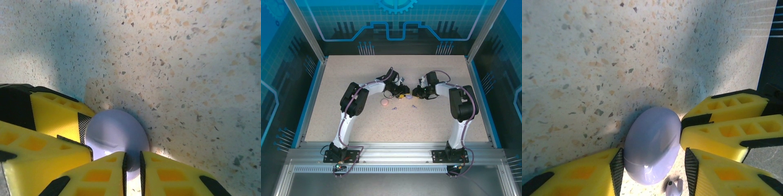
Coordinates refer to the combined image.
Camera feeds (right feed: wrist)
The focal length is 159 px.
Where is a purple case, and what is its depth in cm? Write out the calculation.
Position in the image: (651, 147)
Edges: (637, 182), (667, 108)
Size in the image = sqrt((667 - 637)**2 + (182 - 108)**2) = 80 px
Real size ~ 4.7 cm
Distance from the camera = focal length * real size / size in the image = 159 * 4.7 / 80 = 9.3 cm
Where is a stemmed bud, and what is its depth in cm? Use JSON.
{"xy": [675, 187], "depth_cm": 15.5}
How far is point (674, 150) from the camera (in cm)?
10.6
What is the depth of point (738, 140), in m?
0.089
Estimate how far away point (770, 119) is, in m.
0.097
